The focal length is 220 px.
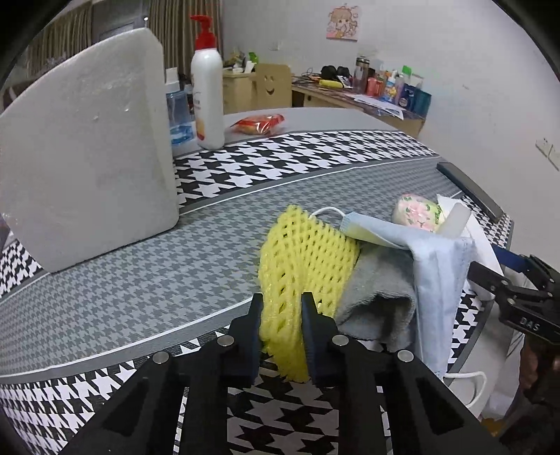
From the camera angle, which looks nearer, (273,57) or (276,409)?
(276,409)

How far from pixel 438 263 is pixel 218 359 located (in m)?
0.10

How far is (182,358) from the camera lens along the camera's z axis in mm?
70

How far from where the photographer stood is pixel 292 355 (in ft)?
0.31

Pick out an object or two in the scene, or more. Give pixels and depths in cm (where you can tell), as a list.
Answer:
- bench (140, 280): 13.4 cm
- white foam box (88, 147)
- pump bottle (208, 94): 20.9 cm
- pale blue face mask (434, 266): 7.9 cm
- yellow foam net (305, 252)
- grey sock (378, 301)

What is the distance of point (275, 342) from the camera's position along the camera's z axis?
0.09 metres

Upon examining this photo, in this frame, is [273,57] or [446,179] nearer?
[446,179]

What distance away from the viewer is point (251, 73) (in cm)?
130.3

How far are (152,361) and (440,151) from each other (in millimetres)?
1292

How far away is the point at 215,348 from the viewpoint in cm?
7.2

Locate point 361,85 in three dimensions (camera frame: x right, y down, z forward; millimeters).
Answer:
(438, -874, 893)

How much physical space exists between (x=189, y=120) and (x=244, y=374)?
0.35 meters

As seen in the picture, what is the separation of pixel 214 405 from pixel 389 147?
431 mm

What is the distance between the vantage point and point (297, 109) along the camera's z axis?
1.466ft

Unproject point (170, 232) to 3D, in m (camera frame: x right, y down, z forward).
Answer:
(-0.095, -0.010, 0.167)

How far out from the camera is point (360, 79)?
0.88 meters

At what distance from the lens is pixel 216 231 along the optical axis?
0.17 m

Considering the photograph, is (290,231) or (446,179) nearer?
(290,231)
